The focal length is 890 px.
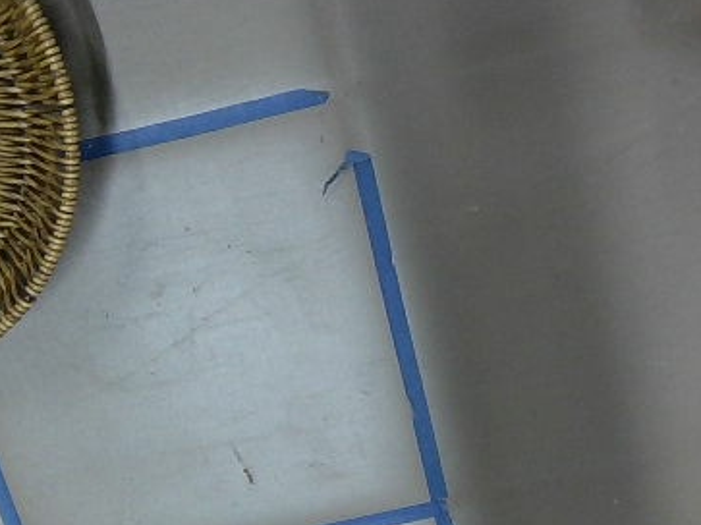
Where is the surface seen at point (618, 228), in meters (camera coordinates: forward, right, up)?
(0.453, 0.137, 0.017)

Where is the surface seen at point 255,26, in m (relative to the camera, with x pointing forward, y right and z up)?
(0.431, -0.045, 0.113)

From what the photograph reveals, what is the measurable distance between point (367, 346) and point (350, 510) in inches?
3.77

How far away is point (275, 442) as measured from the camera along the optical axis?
481mm

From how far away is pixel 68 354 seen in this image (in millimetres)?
470

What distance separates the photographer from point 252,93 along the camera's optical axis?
0.438 m

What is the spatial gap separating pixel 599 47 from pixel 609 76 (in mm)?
15

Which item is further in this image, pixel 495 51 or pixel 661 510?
pixel 661 510

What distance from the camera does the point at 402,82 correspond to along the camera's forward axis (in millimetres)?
436

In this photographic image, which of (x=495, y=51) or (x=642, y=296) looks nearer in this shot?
(x=495, y=51)

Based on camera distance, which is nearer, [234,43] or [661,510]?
[234,43]

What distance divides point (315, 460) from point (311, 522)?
0.037 m

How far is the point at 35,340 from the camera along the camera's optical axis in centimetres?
46.8

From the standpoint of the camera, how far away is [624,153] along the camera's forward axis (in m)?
0.444

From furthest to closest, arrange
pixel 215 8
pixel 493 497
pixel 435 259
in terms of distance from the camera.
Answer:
1. pixel 493 497
2. pixel 435 259
3. pixel 215 8

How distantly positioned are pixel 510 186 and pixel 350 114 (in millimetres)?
88

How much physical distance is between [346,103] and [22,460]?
0.258 meters

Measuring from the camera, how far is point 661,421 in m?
0.477

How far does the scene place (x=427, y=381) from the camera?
1.551 ft

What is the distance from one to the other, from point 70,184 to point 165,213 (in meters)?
0.051

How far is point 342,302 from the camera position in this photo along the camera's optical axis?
46.3cm

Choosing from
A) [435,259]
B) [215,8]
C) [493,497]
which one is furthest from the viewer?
[493,497]

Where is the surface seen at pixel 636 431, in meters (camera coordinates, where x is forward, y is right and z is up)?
(0.479, 0.155, -0.092)
